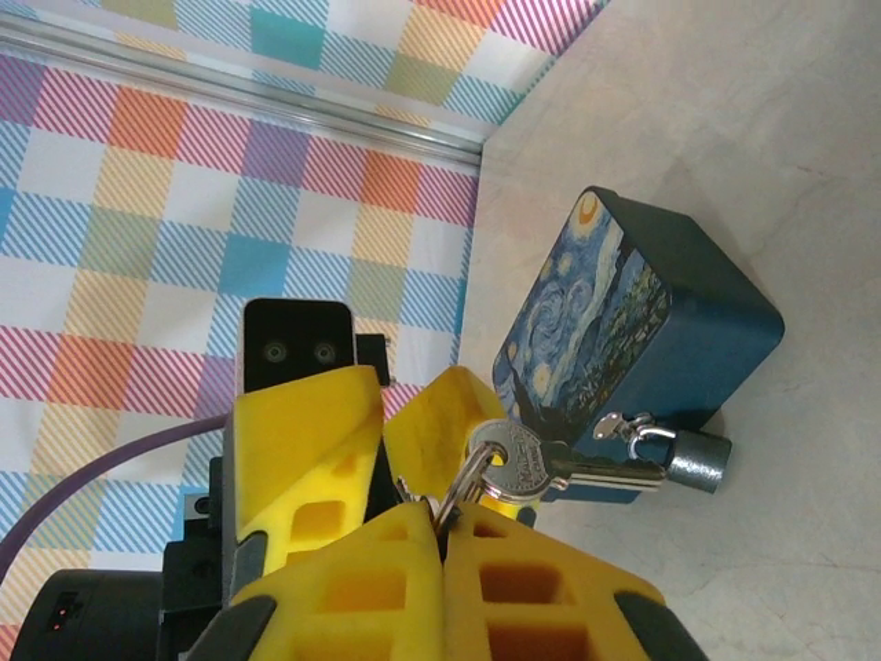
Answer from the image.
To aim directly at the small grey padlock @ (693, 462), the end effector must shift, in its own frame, down.
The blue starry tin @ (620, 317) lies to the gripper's right.
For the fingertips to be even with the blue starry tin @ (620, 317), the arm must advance 0.19 m.
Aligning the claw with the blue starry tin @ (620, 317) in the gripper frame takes 0.10 m to the right and 0.05 m down.
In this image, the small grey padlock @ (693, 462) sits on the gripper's right.
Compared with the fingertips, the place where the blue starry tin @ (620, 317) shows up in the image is higher.
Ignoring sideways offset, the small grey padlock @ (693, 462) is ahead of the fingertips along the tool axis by 0.16 m.
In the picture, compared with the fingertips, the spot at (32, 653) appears lower.
